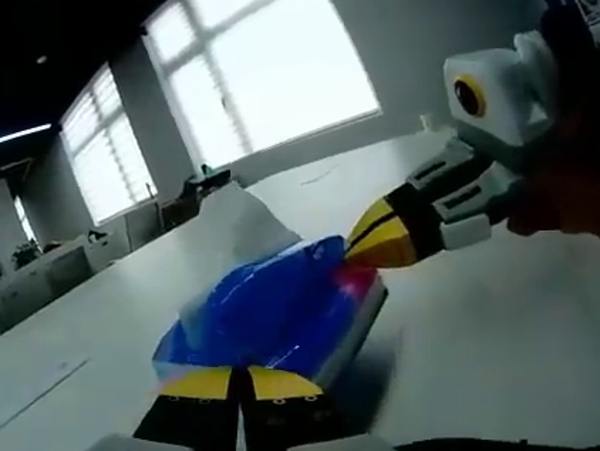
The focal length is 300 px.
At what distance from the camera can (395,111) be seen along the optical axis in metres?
1.934

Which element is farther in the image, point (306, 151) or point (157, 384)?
point (306, 151)

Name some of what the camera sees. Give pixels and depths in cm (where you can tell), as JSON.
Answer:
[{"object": "blue plastic tissue pack", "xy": [275, 308], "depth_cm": 14.5}, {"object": "white tissue", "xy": [239, 215]}]

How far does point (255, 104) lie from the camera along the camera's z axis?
2.385m

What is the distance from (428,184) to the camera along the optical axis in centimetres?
20.0

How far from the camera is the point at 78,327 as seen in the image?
41.6 cm

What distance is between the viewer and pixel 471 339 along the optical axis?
171mm

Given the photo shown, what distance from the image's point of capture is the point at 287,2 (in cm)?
192.3

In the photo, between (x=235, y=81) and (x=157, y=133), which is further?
(x=157, y=133)

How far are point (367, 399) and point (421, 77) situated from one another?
2.109 meters

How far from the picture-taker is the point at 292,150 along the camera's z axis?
7.738 feet

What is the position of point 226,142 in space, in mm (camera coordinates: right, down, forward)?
(-656, -757, 2628)

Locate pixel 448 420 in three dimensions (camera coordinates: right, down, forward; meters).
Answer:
(0.085, 0.103, 0.123)

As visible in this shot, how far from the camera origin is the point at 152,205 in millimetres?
2402

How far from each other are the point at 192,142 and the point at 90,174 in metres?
2.102

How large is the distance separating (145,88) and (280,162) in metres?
1.729

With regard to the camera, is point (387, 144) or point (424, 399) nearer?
point (424, 399)

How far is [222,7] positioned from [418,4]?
1.670 m
